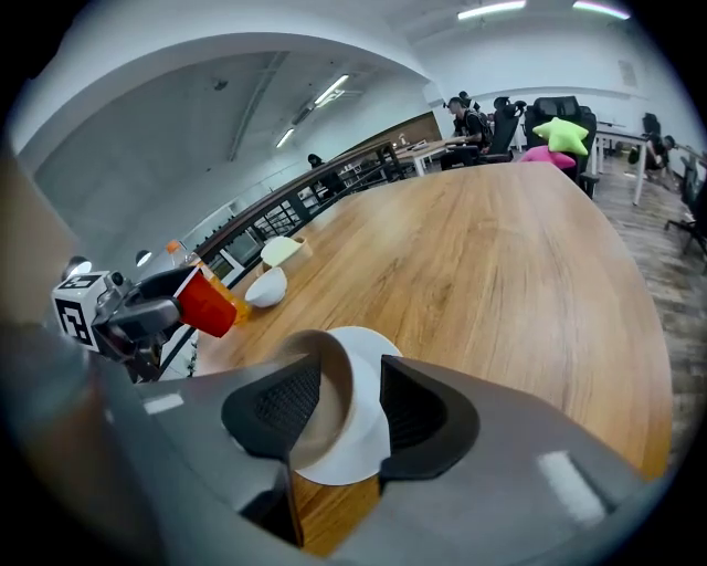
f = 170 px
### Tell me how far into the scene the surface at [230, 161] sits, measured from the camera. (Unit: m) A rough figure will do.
4.01 meters.

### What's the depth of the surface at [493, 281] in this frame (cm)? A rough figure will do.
16 centimeters.

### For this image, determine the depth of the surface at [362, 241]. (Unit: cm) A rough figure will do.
38 centimeters.

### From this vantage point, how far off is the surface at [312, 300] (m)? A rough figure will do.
0.29 meters.

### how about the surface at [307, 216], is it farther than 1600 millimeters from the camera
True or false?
False.

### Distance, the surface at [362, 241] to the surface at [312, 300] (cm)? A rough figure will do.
18 centimeters.

